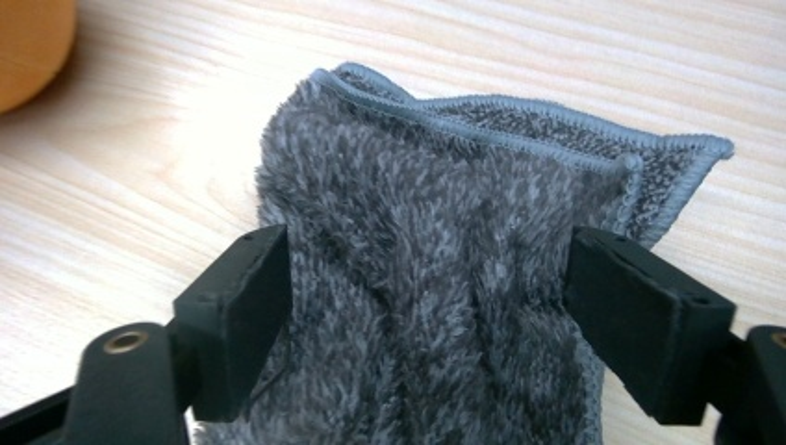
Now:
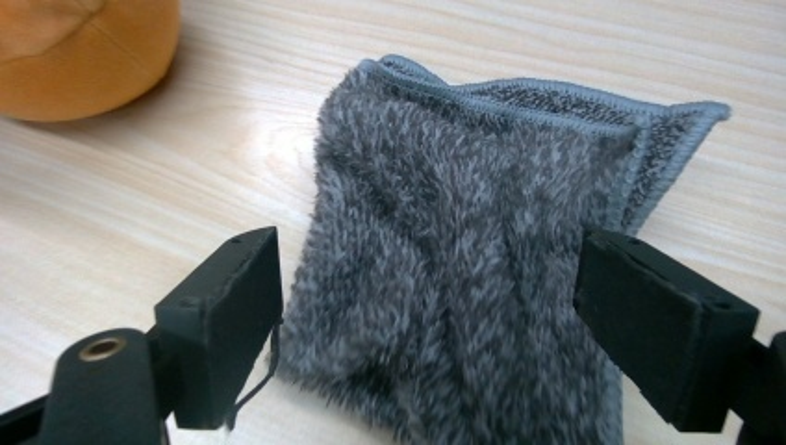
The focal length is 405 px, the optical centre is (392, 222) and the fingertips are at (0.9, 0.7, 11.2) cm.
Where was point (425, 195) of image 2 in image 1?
[381, 241]
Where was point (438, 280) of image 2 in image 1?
[395, 344]
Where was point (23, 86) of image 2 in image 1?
out of view
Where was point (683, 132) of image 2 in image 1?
[678, 171]
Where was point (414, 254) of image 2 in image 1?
[369, 307]
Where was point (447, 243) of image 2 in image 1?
[404, 306]
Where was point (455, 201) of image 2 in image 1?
[413, 254]
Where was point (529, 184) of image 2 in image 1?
[502, 227]
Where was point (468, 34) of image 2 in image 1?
[440, 36]
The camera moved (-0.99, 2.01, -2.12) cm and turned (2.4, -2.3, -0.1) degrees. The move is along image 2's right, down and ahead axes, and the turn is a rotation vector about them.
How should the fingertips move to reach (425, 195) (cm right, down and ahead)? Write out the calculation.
Same point in image 1: (381, 241)
Lens distortion: small
With the camera's turn undone = (381, 241) rotated by (-2.4, 2.3, 0.1) degrees = (397, 258)
Parallax in y = 258 − 195 = 63 px
Pixels from centre = 258 − 222 = 36 px
Depth = (focal length × move down − pixels from centre × move ahead) ÷ parallax = (405 × 2.01 − 36 × (-2.12)) ÷ 63 = (814.05 − (-76.32)) ÷ 63 = 890.37 ÷ 63 = 14.1 cm
Right of the camera = (x − centre x) × depth ÷ focal length = (425 − 392) × 14.1 ÷ 405 = 1.1 cm
Down from the camera = (y − centre y) × depth ÷ focal length = (195 − 222) × 14.1 ÷ 405 = -0.9 cm
From the fingertips = (right, down, depth) − fingertips = (1.1, -0.9, 14.1) − (0.9, 0.7, 11.2) = (0.2, -1.6, 2.9) cm
Between the fingers? no
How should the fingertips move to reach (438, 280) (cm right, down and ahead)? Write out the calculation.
Same point in image 1: (395, 344)
Lens distortion: small
With the camera's turn undone = (395, 344) rotated by (-2.4, 2.3, 0.1) degrees = (411, 363)
Parallax in y = 363 − 280 = 83 px
Pixels from centre = 363 − 222 = 141 px
Depth = (focal length × move down − pixels from centre × move ahead) ÷ parallax = (405 × 2.01 − 141 × (-2.12)) ÷ 83 = (814.05 − (-298.92)) ÷ 83 = 1112.97 ÷ 83 = 13.4 cm
Right of the camera = (x − centre x) × depth ÷ focal length = (438 − 392) × 13.4 ÷ 405 = 1.5 cm
Down from the camera = (y − centre y) × depth ÷ focal length = (280 − 222) × 13.4 ÷ 405 = 1.9 cm
From the fingertips = (right, down, depth) − fingertips = (1.5, 1.9, 13.4) − (0.9, 0.7, 11.2) = (0.6, 1.2, 2.2) cm
Between the fingers? no
